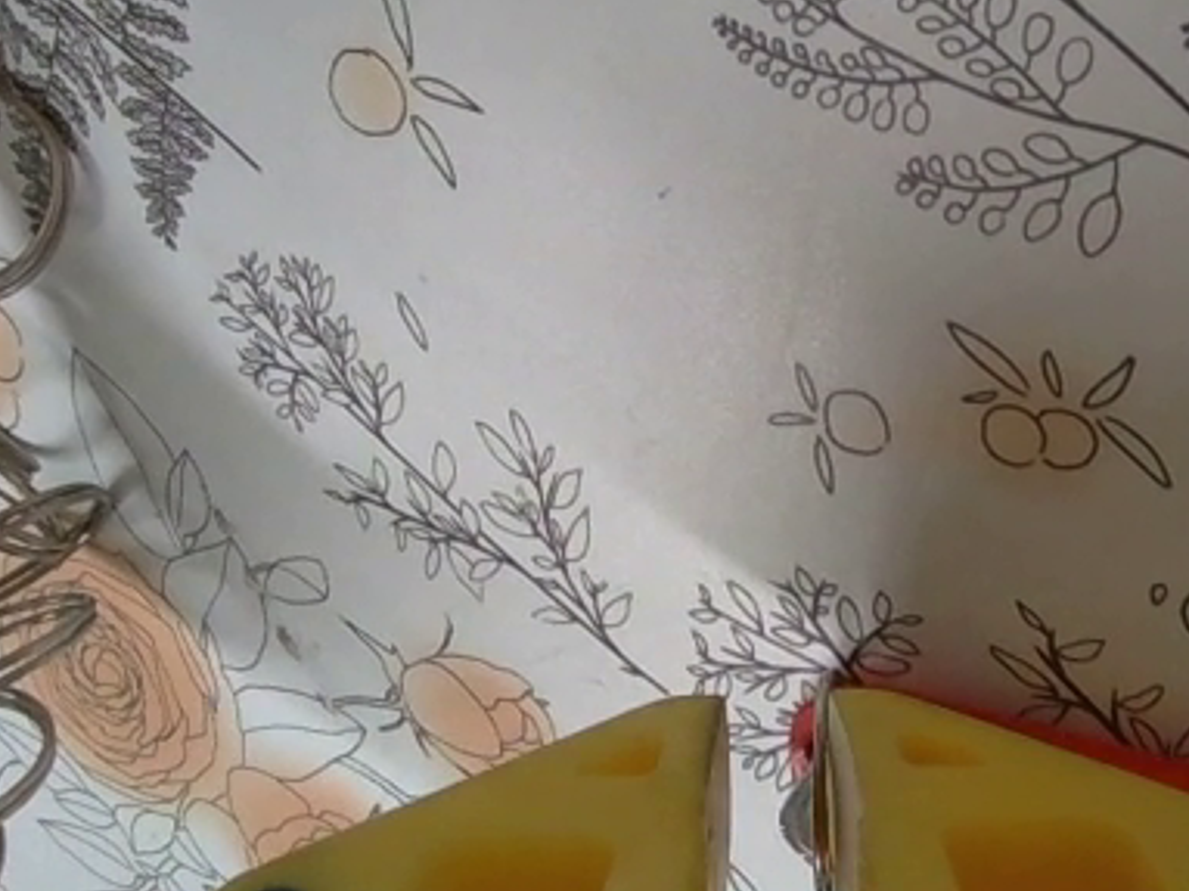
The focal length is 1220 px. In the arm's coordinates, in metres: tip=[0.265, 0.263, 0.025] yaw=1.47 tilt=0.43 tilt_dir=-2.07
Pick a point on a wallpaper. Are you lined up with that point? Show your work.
Wallpaper: at (963, 122)
Spot straight below the gripper: (838, 651)
Gap right in the picture ≈ 0.010 m
Gap up in the picture ≈ 0.046 m
Picture right, in the arm's axes = (cos(yaw), sin(yaw)) = (cos(1.47), sin(1.47)) = (0.101, 0.995)
Picture up, in the arm's axes = (-sin(yaw), cos(yaw)) = (-0.995, 0.101)
Move = gap right × picture right + gap up × picture up = 0.010 × (0.101, 0.995) + 0.046 × (-0.995, 0.101) = (-0.045, 0.015) m
New position = tip + move = (0.265, 0.263) + (-0.045, 0.015) = (0.220, 0.278) m
Distance to move = √((-0.045)² + 0.015²) = 0.047 m
Lined up (within 0.02 m)? 0.047 ≥ 0.02, so no
